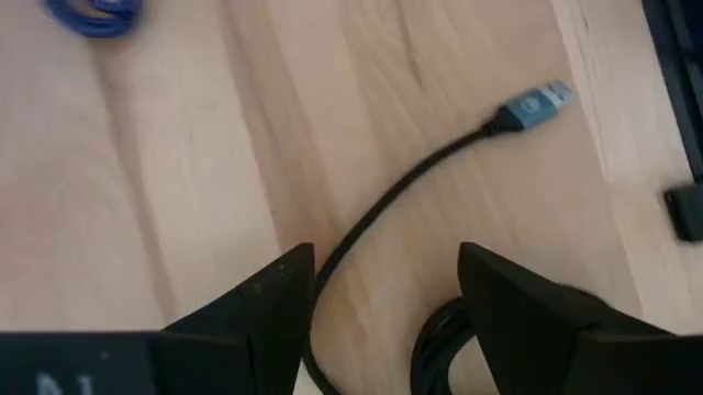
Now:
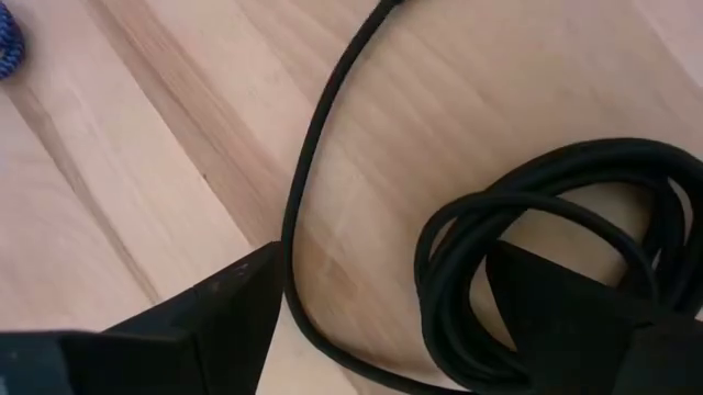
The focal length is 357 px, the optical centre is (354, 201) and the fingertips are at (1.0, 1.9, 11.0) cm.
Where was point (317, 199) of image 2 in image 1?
[364, 262]
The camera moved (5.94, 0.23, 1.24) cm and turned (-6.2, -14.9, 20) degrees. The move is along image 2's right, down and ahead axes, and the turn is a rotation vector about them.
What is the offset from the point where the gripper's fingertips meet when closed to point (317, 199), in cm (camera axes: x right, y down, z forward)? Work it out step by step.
In image 1: (364, 262)
Lens distortion: small
Corrected for the turn = (364, 262) rotated by (6.2, 14.9, -20) degrees = (472, 201)
Disparity in x = 472 - 317 = 155 px
Pixels from centre = 472 - 354 = 118 px
Depth = (focal length · move right - pixels from centre · move ahead) / disparity = (357 · 5.94 - 118 · 1.24) / 155 = (2120.58 - 146.32) / 155 = 1974.26 / 155 = 12.7 cm
Right of the camera = (x - centre x) · depth / focal length = (317 - 354) · 12.7 / 357 = -1.3 cm
Down from the camera = (y - centre y) · depth / focal length = (199 - 201) · 12.7 / 357 = -0.1 cm
From the fingertips = (right, down, depth) - fingertips = (-1.3, -0.1, 12.7) - (1.0, 1.9, 11.0) = (-2.3, -2.0, 1.7) cm
Would the fingertips close on that exact spot? no
